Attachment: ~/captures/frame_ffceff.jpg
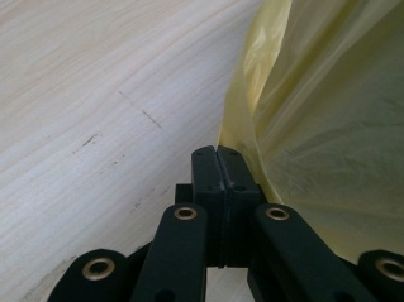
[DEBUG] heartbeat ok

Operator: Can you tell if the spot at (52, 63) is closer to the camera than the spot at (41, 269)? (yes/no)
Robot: no
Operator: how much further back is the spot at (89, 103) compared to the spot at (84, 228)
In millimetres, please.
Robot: The gap is 36 millimeters.
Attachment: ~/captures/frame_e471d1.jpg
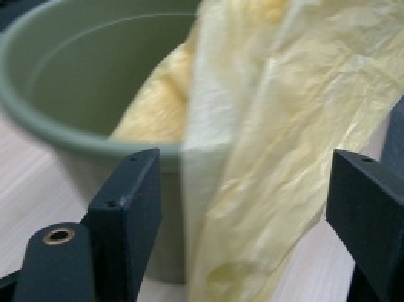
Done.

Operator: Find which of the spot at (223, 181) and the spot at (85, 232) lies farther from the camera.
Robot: The spot at (223, 181) is the farther one.
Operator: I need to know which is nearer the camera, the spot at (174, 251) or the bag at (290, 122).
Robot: The bag at (290, 122) is in front.
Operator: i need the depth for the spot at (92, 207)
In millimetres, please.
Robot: The depth is 72 millimeters.
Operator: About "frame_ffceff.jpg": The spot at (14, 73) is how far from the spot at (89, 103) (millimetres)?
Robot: Roughly 68 millimeters in a straight line.
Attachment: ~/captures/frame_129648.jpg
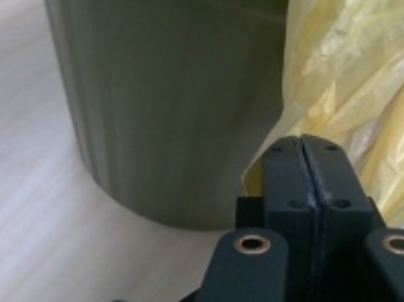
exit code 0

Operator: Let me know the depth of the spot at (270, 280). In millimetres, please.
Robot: It's about 63 millimeters away.
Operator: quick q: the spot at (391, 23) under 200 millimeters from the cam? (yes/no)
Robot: yes
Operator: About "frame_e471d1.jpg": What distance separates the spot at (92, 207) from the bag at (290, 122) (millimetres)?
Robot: It comes to 118 millimeters.
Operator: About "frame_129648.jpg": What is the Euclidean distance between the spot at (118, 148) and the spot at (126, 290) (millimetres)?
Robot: About 79 millimeters apart.
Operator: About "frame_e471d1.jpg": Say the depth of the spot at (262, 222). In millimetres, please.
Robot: I'd say 155 millimeters.
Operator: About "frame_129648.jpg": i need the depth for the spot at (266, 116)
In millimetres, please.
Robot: I'd estimate 189 millimeters.
